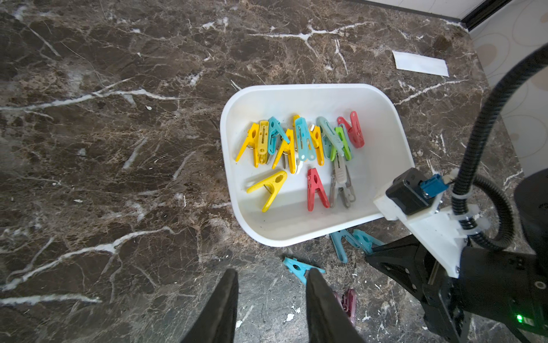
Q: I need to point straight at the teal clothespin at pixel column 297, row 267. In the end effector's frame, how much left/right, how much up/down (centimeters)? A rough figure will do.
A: right by 3 centimeters / down by 12 centimeters
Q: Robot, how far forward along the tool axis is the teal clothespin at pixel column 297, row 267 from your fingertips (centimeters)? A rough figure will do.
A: 10 centimeters
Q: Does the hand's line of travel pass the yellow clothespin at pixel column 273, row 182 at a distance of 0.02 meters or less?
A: no
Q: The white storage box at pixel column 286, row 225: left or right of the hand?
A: right
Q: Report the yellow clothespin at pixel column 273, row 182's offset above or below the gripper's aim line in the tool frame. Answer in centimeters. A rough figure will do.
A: down by 4 centimeters
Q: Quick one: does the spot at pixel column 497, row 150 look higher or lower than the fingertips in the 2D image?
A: higher
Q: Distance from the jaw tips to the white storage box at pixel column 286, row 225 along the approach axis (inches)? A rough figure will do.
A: 5 inches
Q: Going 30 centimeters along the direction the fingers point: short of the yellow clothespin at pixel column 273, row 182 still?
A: no
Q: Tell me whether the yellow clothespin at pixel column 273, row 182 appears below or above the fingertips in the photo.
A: above
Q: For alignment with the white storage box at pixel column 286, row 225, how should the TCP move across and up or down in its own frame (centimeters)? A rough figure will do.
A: right by 2 centimeters / down by 8 centimeters
